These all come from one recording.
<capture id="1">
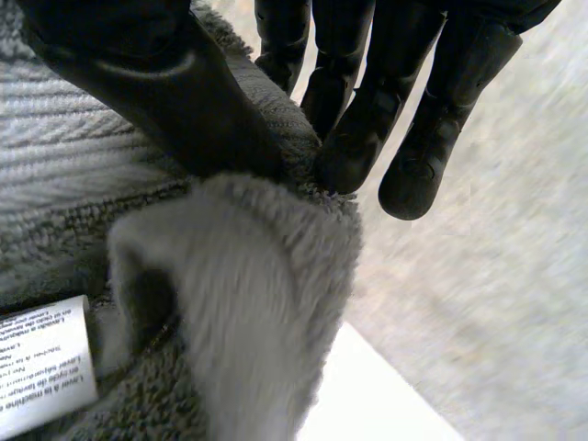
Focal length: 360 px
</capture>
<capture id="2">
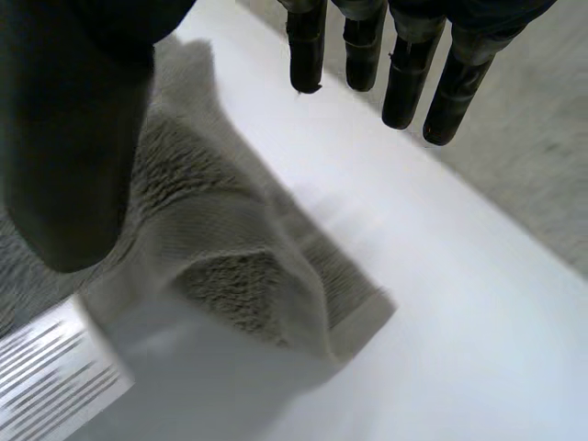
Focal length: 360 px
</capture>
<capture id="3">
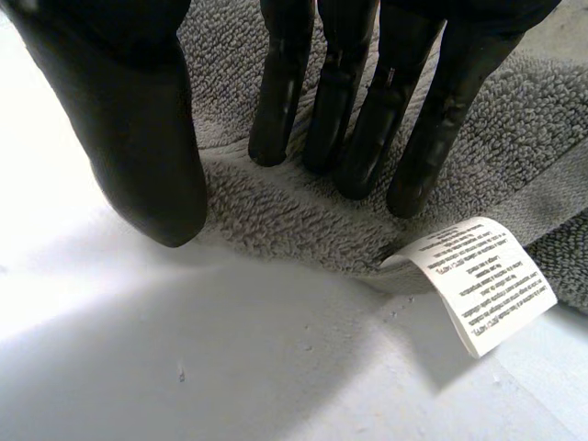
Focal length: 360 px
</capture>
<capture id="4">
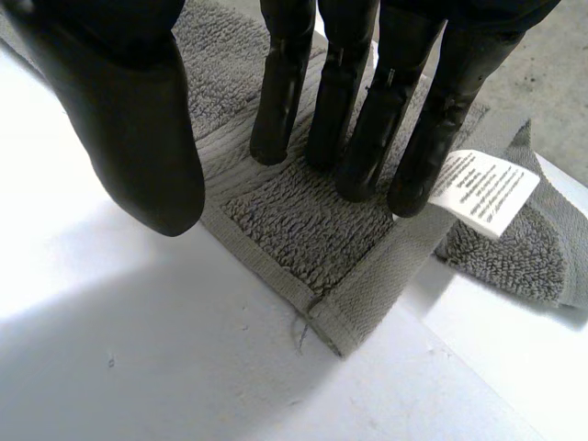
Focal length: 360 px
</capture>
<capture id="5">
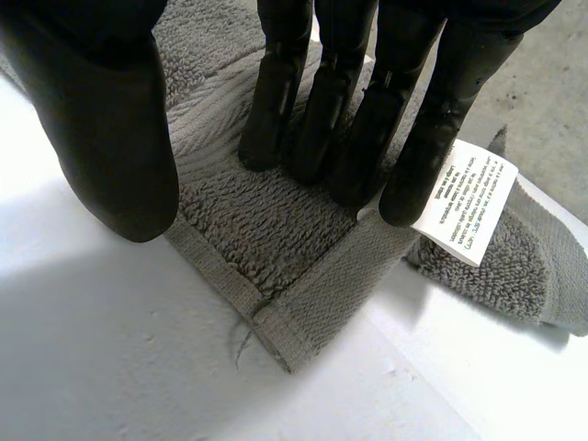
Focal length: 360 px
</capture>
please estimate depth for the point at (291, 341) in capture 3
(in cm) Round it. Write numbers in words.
eleven centimetres
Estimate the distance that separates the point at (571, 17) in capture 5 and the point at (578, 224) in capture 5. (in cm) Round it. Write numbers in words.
twenty-eight centimetres
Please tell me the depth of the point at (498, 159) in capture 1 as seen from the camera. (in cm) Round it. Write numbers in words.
fifty-eight centimetres
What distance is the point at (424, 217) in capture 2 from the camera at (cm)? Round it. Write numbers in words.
forty-six centimetres
